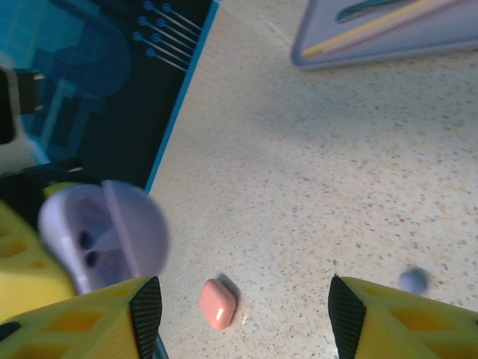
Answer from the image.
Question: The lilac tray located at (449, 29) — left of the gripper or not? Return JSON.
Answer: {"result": false}

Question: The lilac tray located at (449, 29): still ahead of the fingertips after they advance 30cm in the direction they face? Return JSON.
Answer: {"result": false}

